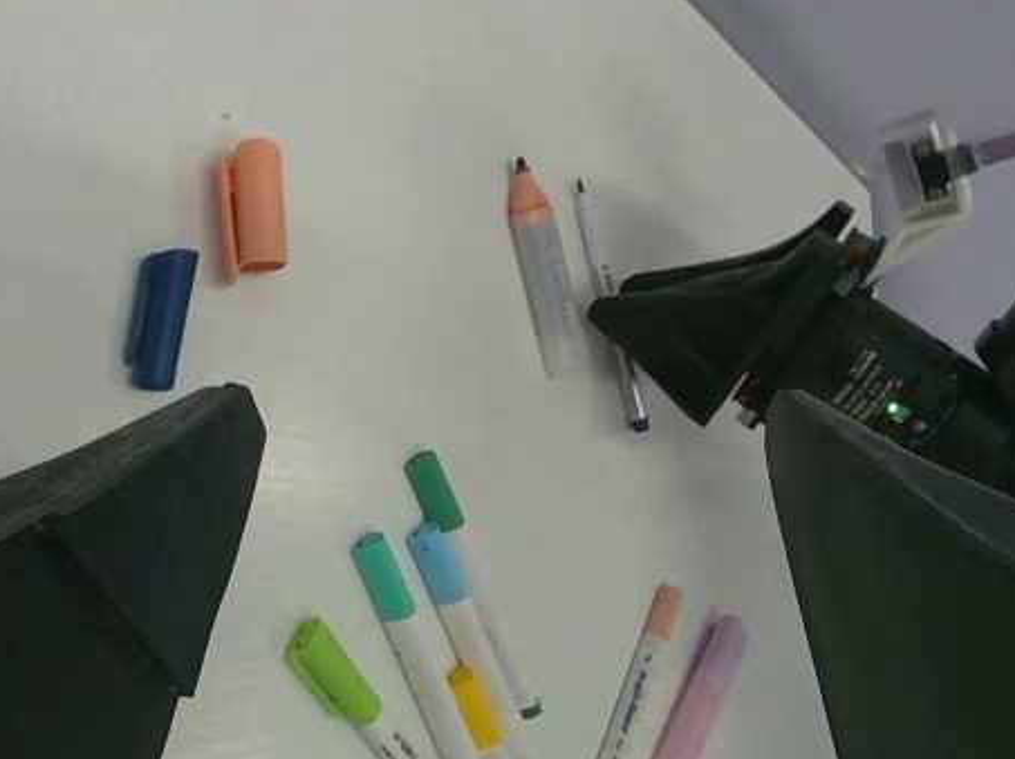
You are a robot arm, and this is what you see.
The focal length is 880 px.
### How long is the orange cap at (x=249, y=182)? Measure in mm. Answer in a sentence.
The overall length of the orange cap at (x=249, y=182) works out to 41 mm.

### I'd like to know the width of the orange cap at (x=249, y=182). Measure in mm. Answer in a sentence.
The orange cap at (x=249, y=182) measures 19 mm across.

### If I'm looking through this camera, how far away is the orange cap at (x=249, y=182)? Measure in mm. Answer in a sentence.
From the lens, the orange cap at (x=249, y=182) is about 268 mm away.

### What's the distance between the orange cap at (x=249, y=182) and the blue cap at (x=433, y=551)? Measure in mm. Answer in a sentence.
The segment joining the orange cap at (x=249, y=182) and the blue cap at (x=433, y=551) has a length of 149 mm.

